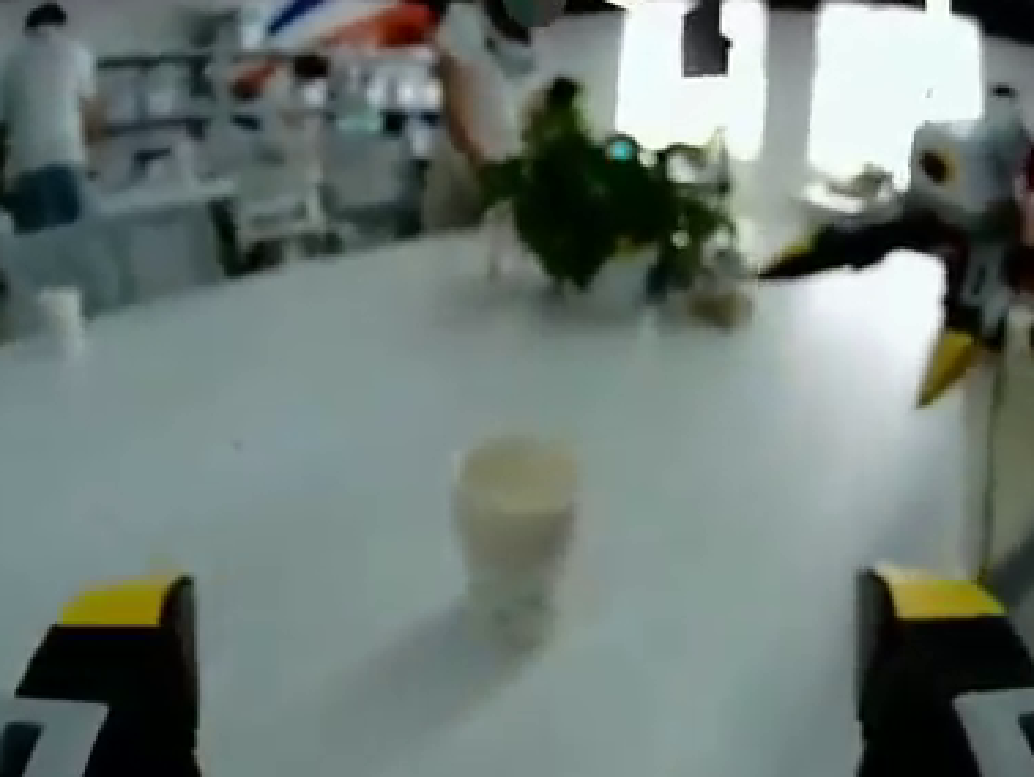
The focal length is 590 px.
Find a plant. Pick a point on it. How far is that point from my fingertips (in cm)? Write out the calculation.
Where the fingertips would meet: at (501, 557), depth ≈ 12.4 cm
Plant: at (589, 195), depth ≈ 77.3 cm
Forward = object depth − fingertip depth = 77.3 − 12.4 = 64.9 cm
Right of the fingertips ≈ 10.6 cm
Down from the fingertips ≈ -23.6 cm
Distance = √(forward² + right² + down²) = √(64.9² + 10.6² + (-23.6)²) = 69.9 cm
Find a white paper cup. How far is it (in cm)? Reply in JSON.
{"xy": [58, 305], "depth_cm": 66.4}
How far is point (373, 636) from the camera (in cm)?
31.7
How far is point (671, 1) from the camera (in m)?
4.942
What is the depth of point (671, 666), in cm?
29.9
